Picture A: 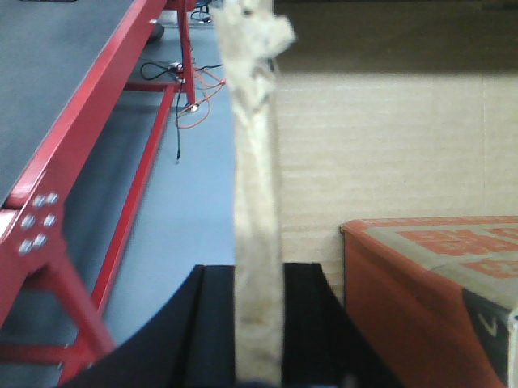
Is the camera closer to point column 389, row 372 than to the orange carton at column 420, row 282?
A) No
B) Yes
B

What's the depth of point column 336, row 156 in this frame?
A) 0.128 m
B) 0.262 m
B

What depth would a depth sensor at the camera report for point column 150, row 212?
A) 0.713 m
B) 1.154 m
B

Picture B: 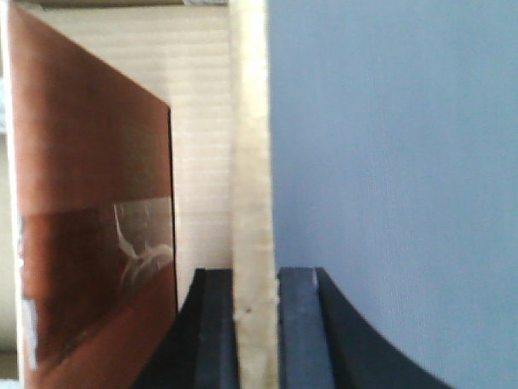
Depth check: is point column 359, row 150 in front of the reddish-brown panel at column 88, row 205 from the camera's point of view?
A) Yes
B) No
B

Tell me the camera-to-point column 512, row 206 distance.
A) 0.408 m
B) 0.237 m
A

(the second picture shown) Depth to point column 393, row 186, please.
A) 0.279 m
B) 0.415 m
B

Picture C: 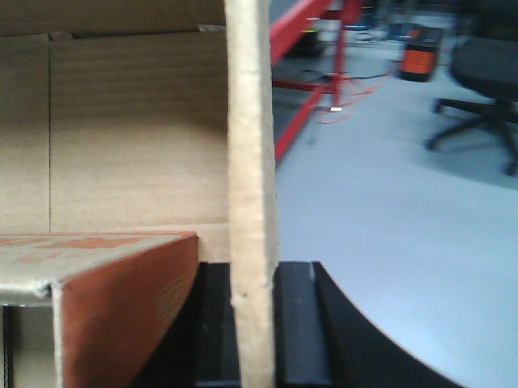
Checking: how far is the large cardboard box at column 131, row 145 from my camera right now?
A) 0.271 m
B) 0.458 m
A

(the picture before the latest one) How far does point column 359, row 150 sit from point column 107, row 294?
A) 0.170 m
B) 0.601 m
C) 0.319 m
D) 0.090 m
C

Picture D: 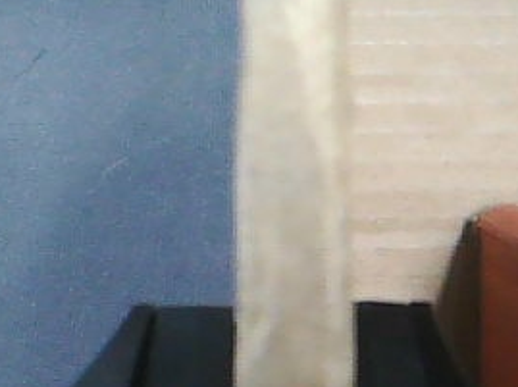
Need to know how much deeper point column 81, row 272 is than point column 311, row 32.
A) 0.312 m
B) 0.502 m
B

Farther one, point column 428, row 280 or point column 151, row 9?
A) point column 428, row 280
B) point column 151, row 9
B

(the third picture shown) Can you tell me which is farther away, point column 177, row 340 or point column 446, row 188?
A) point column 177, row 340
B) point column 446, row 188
B

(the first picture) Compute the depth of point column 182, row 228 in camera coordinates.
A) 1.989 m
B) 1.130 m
B

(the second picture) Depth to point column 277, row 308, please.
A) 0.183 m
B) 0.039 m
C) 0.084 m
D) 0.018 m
C

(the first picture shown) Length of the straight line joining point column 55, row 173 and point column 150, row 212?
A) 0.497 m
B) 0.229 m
A

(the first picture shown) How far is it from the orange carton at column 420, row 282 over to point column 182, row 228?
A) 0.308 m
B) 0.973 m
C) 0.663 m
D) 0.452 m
B

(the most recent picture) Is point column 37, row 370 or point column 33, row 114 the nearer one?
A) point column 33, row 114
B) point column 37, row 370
B

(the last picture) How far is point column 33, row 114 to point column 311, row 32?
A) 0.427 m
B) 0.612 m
B

